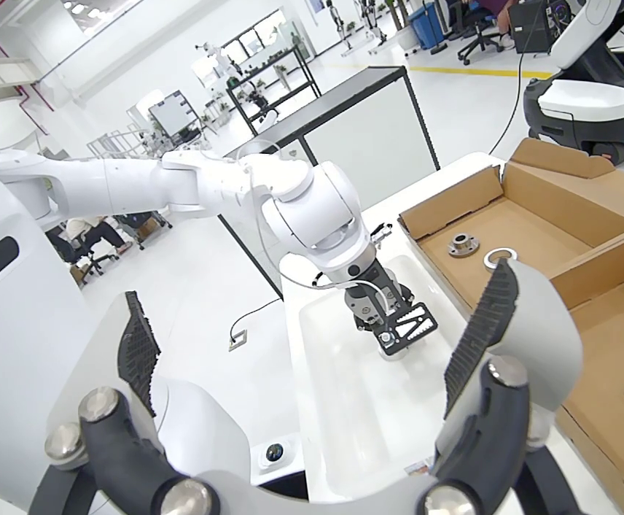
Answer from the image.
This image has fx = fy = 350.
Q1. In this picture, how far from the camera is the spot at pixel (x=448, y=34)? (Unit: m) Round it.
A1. 4.93 m from the camera.

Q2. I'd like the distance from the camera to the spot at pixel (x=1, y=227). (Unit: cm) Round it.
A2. It's roughly 35 cm from the lens.

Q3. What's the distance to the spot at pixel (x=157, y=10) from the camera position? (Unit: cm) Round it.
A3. Looks like 567 cm.

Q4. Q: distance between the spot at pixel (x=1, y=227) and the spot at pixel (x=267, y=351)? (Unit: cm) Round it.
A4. Approximately 169 cm.

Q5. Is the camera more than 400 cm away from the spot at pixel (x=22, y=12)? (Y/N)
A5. Y.

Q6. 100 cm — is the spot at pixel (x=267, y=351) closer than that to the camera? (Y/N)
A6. N.

